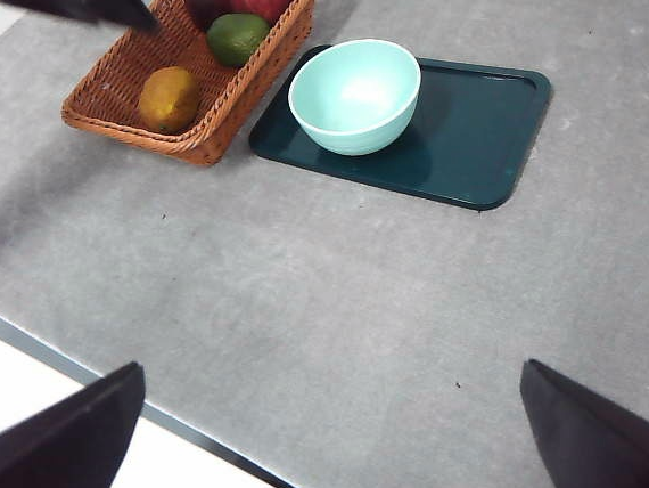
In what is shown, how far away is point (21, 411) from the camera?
433mm

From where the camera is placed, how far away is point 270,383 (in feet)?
1.287

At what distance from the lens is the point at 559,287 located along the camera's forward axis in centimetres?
37.9

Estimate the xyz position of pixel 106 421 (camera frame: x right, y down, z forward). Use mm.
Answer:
(-44, 36, 105)

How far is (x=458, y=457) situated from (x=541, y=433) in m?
0.248

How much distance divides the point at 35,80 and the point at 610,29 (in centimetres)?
69.6

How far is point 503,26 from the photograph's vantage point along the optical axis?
1.786 feet

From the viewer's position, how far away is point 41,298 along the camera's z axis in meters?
0.492

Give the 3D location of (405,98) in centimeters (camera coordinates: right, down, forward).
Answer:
(7.5, -13.4, 47.7)

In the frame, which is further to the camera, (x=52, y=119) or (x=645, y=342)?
(x=52, y=119)

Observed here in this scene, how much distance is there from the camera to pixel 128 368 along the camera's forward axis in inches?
4.62

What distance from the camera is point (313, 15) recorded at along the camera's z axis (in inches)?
24.95

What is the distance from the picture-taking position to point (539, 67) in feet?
1.646

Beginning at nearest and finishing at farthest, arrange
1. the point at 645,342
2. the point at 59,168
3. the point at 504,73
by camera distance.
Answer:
1. the point at 645,342
2. the point at 504,73
3. the point at 59,168

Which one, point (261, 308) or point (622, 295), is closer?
point (622, 295)

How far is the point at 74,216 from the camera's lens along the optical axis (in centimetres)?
54.3

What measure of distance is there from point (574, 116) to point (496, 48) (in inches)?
4.73

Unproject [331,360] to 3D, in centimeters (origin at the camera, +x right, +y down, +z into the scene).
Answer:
(0.6, 8.9, 39.1)

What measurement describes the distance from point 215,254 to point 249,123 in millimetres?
165

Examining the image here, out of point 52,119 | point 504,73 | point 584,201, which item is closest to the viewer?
point 584,201

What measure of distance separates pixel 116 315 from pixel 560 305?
36.9cm

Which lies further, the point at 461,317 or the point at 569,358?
the point at 461,317

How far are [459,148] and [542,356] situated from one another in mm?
201
